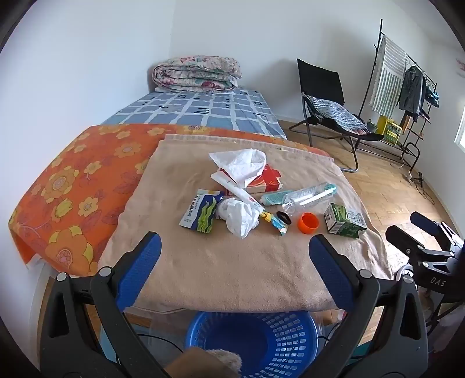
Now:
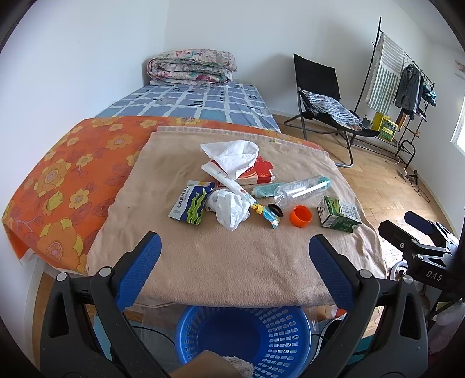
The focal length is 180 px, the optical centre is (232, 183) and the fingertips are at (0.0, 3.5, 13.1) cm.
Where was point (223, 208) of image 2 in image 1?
[234, 217]
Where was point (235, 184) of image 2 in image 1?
[244, 193]
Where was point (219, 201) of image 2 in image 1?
[229, 210]
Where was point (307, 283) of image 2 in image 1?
[315, 288]
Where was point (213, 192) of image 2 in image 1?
[223, 201]
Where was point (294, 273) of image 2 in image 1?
[303, 279]
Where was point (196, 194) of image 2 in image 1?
[206, 203]
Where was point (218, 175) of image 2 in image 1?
[227, 184]
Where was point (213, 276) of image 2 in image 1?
[225, 283]
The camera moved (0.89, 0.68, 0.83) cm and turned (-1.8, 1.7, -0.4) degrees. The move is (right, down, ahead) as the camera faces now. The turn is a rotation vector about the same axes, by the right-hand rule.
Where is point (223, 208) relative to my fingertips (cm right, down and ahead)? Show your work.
Match in image 1: (234, 217)
Lens distortion: small
Without the rotation = (234, 217) rotated by (1.8, -1.7, 0.4) degrees = (228, 211)
Shift in x = 228 - 223 = 5 px, too small to triangulate
Depth: about 29.7 cm
Right of the camera = (x - centre x) * depth / focal length = (223 - 232) * 29.7 / 180 = -1.5 cm
Down from the camera = (y - centre y) * depth / focal length = (208 - 183) * 29.7 / 180 = 4.1 cm
Offset = (right, down, depth) - fingertips = (-1.5, 4.1, 29.7) - (0.0, 3.5, 13.1) = (-1.5, 0.6, 16.6) cm
Is that point where the fingertips would close? no
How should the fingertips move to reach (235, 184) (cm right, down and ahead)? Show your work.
Match in image 1: (244, 193)
Lens distortion: small
Without the rotation = (244, 193) rotated by (1.8, -1.7, 0.4) degrees = (239, 187)
Shift in x = 239 - 235 = 4 px, too small to triangulate
Depth: about 37.4 cm
Right of the camera: about 0.5 cm
Down from the camera: about 0.3 cm
Offset = (right, down, depth) - fingertips = (0.5, 0.3, 37.4) - (0.0, 3.5, 13.1) = (0.5, -3.2, 24.3) cm
Is that point where the fingertips would close? no
